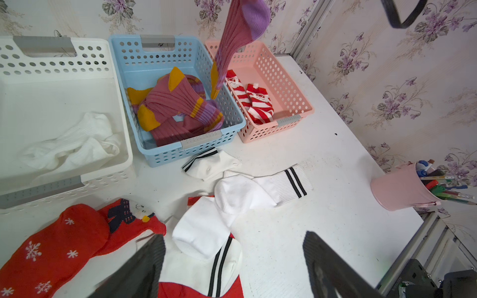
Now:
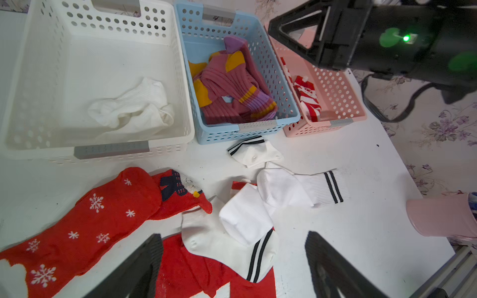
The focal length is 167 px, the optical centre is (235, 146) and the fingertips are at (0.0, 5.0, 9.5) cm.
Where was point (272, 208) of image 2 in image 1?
[231, 216]
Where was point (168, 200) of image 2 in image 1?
[116, 231]
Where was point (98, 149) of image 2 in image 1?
[21, 195]
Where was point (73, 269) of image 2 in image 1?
out of view
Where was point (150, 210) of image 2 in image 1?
[95, 246]
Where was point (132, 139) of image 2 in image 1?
[66, 177]
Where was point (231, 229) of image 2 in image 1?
[186, 247]
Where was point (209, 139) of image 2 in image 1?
[158, 160]
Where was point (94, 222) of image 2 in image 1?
[32, 272]
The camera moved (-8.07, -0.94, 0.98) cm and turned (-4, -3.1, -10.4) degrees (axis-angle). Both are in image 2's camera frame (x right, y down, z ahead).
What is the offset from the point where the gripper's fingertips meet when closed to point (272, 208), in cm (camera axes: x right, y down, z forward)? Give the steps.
Match in image 1: (231, 216)
Lens distortion: small
With the camera's turn undone = (231, 216) rotated by (4, 3.1, 10.4) degrees = (229, 202)
Parallax in x = 229 − 272 = -43 px
Pixels from centre = 229 − 235 = -6 px
Depth = (focal length × move right − pixels from centre × move ahead) / parallax = (167 × (-8.07) − (-6) × 0.98) / (-43) = (-1347.69 − (-5.88)) / (-43) = -1341.81 / (-43) = 31.2 cm
Right of the camera ≈ 6.9 cm
Down from the camera ≈ 10.7 cm
Offset = (right, down, depth) − fingertips = (6.9, 10.7, 31.2) − (0.0, 5.0, 9.5) = (6.9, 5.7, 21.7) cm
If I closed now, would that point be between the fingertips? no
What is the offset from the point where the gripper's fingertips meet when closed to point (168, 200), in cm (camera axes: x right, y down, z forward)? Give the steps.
Match in image 1: (116, 231)
Lens distortion: small
With the camera's turn undone = (116, 231) rotated by (4, 3.1, 10.4) degrees = (121, 194)
Parallax in x = 121 − 168 = -47 px
Pixels from centre = 121 − 235 = -114 px
Depth = (focal length × move right − pixels from centre × move ahead) / parallax = (167 × (-8.07) − (-114) × 0.98) / (-47) = (-1347.69 − (-111.72)) / (-47) = -1235.97 / (-47) = 26.3 cm
Right of the camera ≈ -10.6 cm
Down from the camera ≈ 7.9 cm
Offset = (right, down, depth) − fingertips = (-10.6, 7.9, 26.3) − (0.0, 5.0, 9.5) = (-10.6, 2.9, 16.8) cm
If I closed now, would that point be between the fingertips? no
